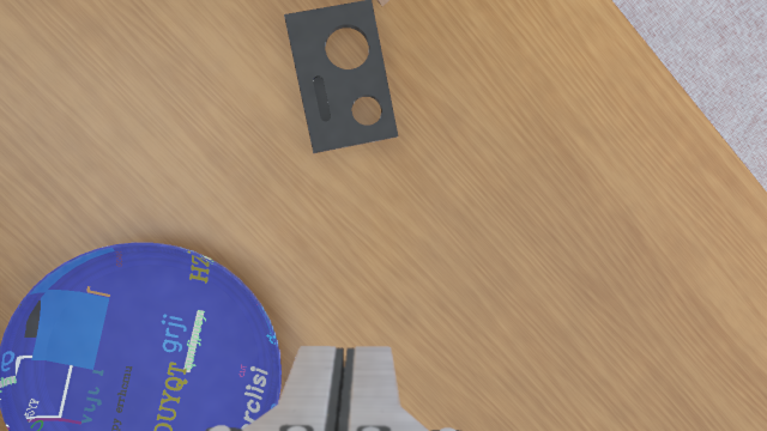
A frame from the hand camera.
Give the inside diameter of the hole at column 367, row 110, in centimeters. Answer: 2.2 cm.
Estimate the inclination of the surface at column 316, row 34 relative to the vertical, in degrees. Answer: 90 degrees.
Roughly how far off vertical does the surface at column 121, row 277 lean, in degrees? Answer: 90 degrees.
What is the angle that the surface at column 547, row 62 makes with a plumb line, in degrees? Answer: 90 degrees.
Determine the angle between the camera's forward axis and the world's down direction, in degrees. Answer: 7 degrees.
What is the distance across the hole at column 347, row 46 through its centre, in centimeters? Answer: 3.1 cm.
